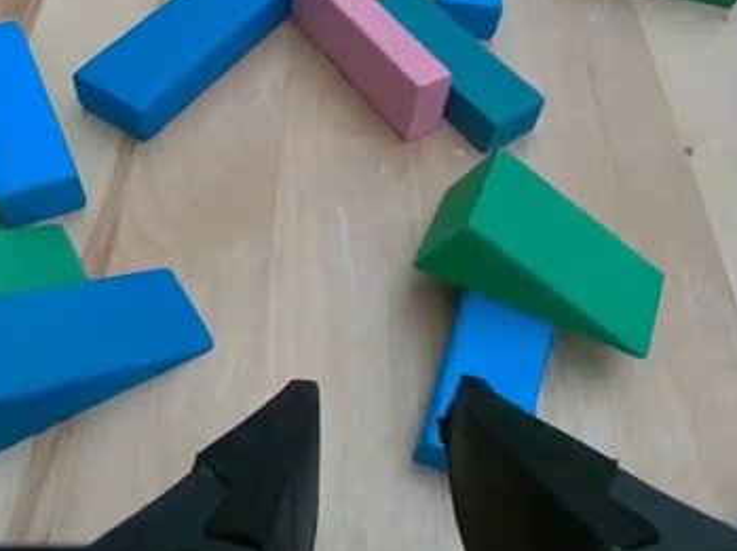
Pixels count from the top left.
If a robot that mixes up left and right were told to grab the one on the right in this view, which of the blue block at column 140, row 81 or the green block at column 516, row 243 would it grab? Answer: the blue block
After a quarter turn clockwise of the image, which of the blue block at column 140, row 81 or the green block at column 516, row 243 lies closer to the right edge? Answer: the blue block
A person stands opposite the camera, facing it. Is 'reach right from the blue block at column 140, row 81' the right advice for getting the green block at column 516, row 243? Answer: no
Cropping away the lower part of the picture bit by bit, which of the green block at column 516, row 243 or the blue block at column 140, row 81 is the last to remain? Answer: the blue block
